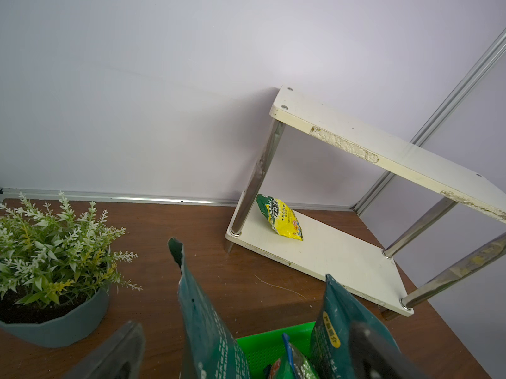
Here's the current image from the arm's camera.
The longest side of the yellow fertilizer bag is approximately 0.131 m.
